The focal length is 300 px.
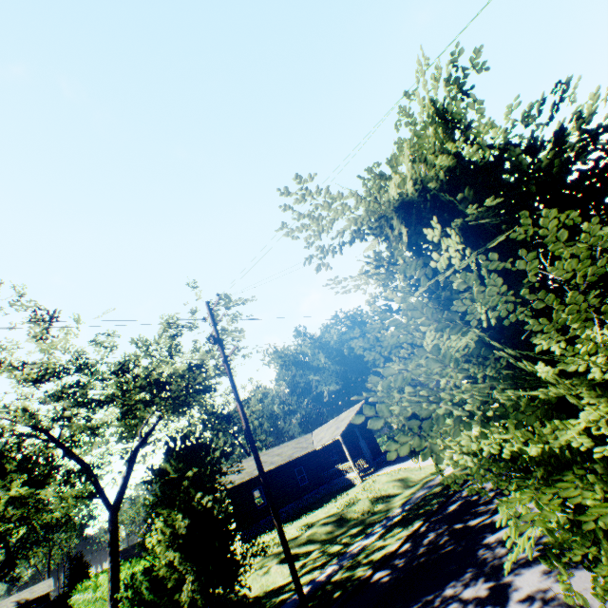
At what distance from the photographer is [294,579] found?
32.1ft

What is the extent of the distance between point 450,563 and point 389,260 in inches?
388

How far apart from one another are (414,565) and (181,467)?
7.92m

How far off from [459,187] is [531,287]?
102cm

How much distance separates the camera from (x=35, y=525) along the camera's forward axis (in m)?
13.2

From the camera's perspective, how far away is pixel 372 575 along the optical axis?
10141mm

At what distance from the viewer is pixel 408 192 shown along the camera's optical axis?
275cm

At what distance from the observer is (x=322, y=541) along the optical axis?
1639 cm

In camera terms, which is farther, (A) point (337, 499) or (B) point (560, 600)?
(A) point (337, 499)

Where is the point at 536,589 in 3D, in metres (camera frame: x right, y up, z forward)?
(4.59, -5.64, 6.00)

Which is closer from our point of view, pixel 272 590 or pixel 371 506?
pixel 272 590

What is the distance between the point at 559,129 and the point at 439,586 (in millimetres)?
10086

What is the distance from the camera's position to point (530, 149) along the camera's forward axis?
255 centimetres

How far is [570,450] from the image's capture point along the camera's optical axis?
201 centimetres

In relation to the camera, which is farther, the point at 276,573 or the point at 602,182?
the point at 276,573

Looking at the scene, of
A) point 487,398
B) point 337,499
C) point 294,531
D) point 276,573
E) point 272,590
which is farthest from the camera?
point 337,499

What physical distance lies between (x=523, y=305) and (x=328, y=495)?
3260 cm

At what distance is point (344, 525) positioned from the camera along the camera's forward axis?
57.5 ft

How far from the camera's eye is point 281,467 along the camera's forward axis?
30109mm

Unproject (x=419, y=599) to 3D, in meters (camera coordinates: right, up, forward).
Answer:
(2.86, -7.34, 7.54)

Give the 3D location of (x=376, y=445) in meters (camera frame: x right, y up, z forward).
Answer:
(9.18, -17.82, 38.41)

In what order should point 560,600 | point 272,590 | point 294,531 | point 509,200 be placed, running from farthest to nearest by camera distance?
point 294,531 → point 272,590 → point 560,600 → point 509,200

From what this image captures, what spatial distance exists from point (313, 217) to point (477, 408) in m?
2.37
